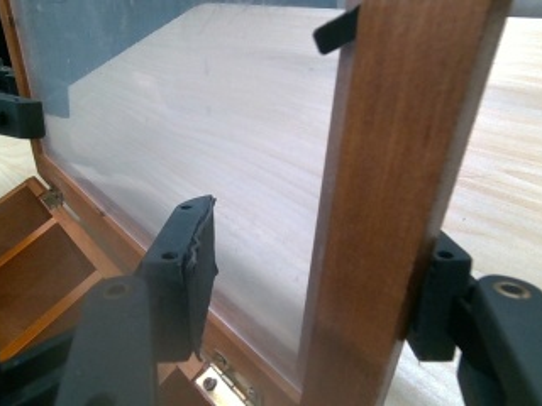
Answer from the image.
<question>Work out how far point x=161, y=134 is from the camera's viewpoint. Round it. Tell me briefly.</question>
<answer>Approximately 0.12 m.</answer>
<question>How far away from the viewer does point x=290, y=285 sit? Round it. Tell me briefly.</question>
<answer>Its depth is about 0.08 m.</answer>
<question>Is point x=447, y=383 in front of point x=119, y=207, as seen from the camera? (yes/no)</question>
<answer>yes</answer>
